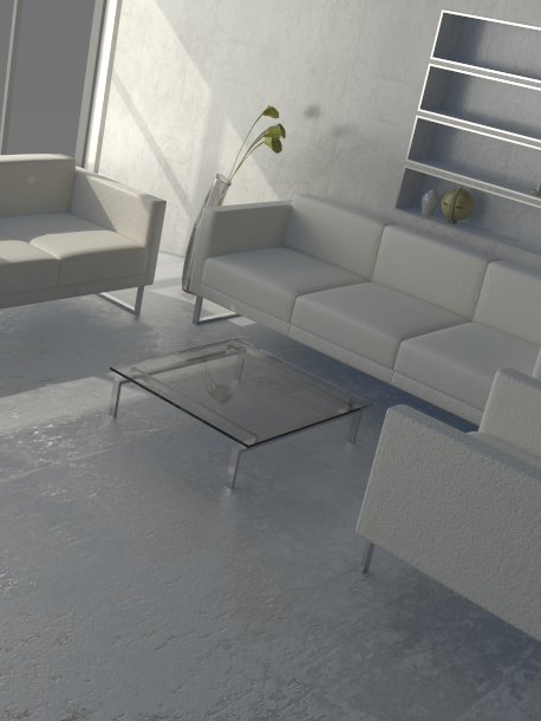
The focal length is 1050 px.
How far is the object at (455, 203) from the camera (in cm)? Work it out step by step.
Edges: (456, 187), (456, 222)
Actual span ≈ 17.3 cm
Span in the image = 222 - 187 = 35 px
Depth = focal length × actual span / span in the image = 1050 × 17.3 / 35 = 519.0 cm
